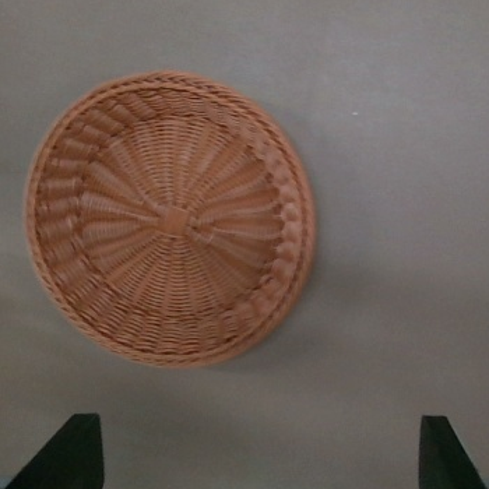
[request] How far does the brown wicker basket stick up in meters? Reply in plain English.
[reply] As it sits, the brown wicker basket is 0.058 m tall.
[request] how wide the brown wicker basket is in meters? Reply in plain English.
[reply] The width across the brown wicker basket works out to 0.287 m.
